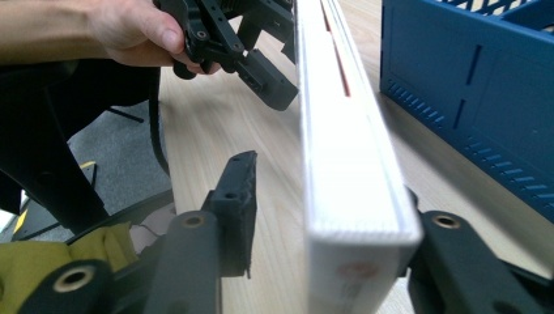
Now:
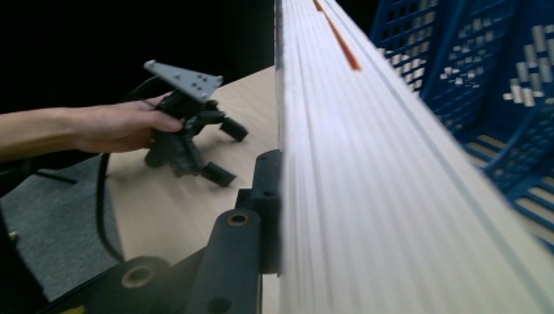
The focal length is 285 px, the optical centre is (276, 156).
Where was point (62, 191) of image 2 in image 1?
[131, 128]
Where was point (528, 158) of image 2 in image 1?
out of view
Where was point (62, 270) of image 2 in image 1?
[131, 198]
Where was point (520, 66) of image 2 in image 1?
out of view
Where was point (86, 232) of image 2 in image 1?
[151, 167]
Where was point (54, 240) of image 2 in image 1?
[125, 171]
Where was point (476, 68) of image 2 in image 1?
out of view
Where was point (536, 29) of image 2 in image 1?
out of view
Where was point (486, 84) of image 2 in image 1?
out of view
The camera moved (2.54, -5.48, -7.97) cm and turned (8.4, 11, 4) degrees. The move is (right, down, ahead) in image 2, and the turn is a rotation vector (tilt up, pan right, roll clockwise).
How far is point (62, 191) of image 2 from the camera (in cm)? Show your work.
In image 1: (131, 128)
Lens distortion: small
Without the rotation = (131, 128) rotated by (-8.4, -11, -4) degrees = (53, 183)
Parallax in x = 53 - 62 = -9 px, too small to triangulate
Estimated depth ≈ 159.9 cm
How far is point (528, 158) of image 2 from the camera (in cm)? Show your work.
In image 1: out of view, so can't triangulate
Estimated depth ≈ 27.9 cm
